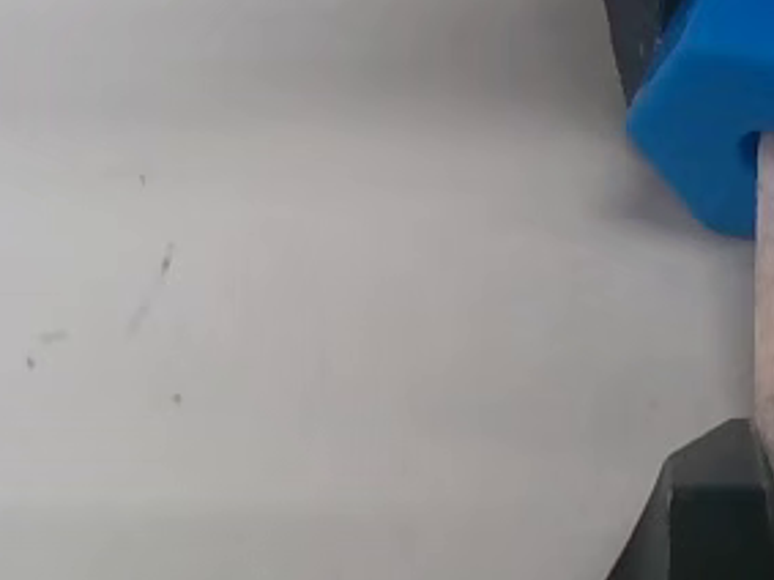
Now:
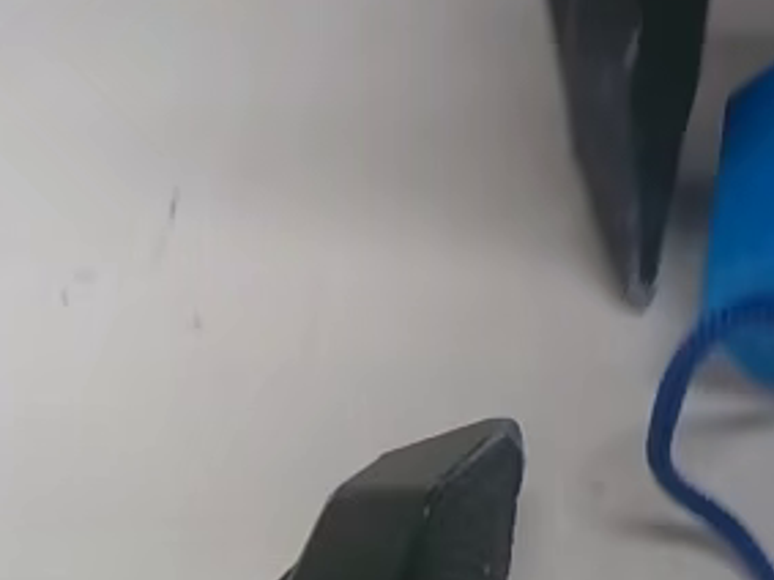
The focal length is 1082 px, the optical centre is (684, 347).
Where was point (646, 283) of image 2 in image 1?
moved
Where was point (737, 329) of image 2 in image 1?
moved
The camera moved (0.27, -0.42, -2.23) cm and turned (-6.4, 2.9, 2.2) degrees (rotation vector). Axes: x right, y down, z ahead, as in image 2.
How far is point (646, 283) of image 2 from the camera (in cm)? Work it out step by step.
In image 1: it moved, so can't triangulate
Depth: about 12.1 cm
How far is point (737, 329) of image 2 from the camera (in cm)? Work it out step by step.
In image 1: it moved, so can't triangulate
Depth: about 10.9 cm
